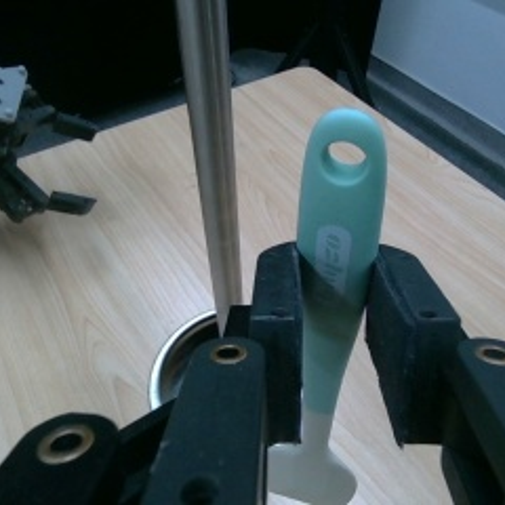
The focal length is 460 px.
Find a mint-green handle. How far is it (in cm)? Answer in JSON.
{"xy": [341, 186], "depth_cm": 8.9}
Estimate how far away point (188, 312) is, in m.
0.43
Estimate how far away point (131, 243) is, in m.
0.49
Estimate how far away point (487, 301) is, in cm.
44.7
